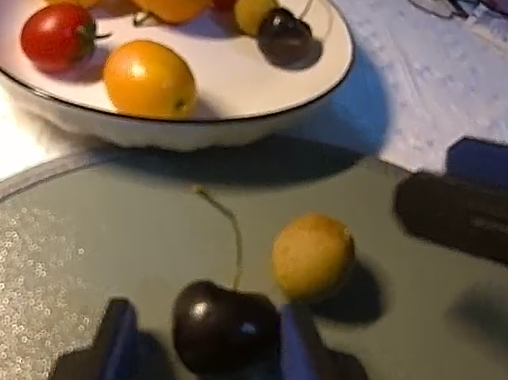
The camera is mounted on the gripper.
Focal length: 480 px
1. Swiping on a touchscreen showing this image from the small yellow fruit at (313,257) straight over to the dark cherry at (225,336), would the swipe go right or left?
Left.
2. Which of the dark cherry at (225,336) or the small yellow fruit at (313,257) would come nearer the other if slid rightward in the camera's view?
The dark cherry.
